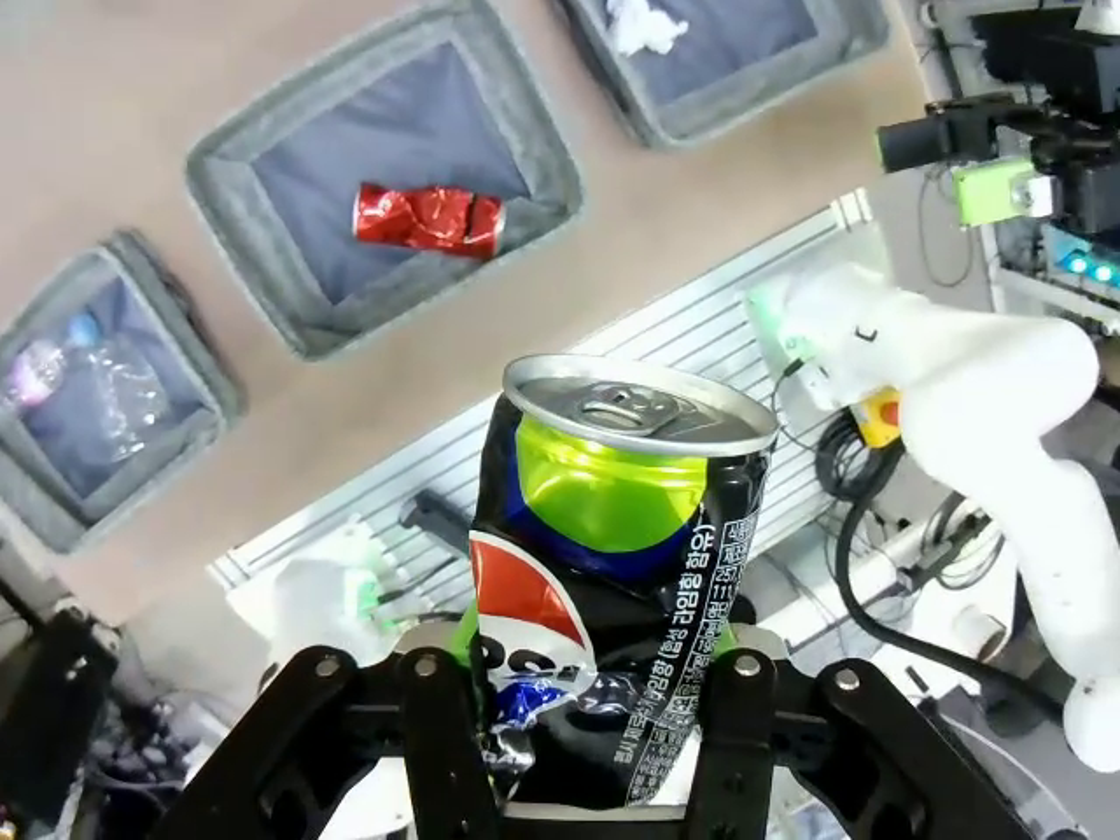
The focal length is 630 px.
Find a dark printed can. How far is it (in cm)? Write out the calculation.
Location: (620, 494)
Endpoints: (472, 558), (727, 614)
Apparent span = √((727 − 472)² + (614 − 558)²) = 261 px
True span ≈ 5.1 cm
Distance from the camera = focal length × true span ÷ apparent span = 630 × 5.1 ÷ 261 = 12.3 cm
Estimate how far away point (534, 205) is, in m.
0.540
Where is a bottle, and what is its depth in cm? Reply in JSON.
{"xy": [130, 406], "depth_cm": 52.4}
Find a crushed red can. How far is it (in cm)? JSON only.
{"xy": [448, 219], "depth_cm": 50.4}
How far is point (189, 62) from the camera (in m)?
0.437
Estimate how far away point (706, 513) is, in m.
0.111
